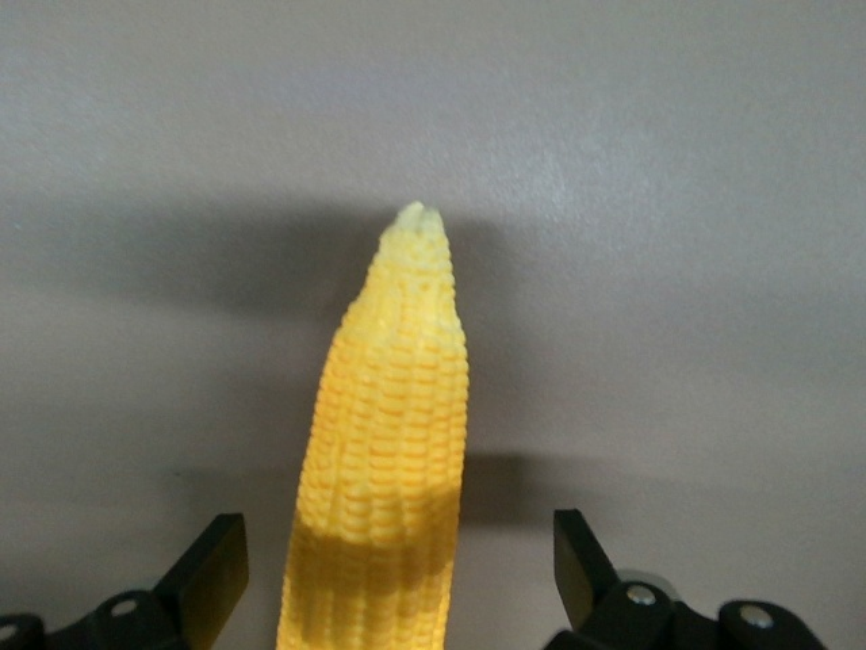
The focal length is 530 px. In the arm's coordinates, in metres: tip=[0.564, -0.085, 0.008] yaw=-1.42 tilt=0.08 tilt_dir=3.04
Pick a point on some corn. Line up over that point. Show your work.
Corn: at (376, 508)
Going straight down, the gripper lands at: (401, 517)
Gap right in the image ≈ -0.003 m
Gap up in the image ≈ 0.022 m
Image right, in the arm's axes = (cos(yaw), sin(yaw)) = (cos(-1.42), sin(-1.42)) = (0.150, -0.989)
Image up, in the arm's axes = (-sin(yaw), cos(yaw)) = (0.989, 0.150)
Move = gap right * image right + gap up * image up = -0.003 * (0.150, -0.989) + 0.022 * (0.989, 0.150) = (0.021, 0.006) m
New position = tip + move = (0.564, -0.085) + (0.021, 0.006) = (0.585, -0.079) m
Length of the move = sqrt(0.021^2 + 0.006^2) = 0.022 m
Lined up before moving (within 0.02 m)? 0.022 >= 0.02, so no
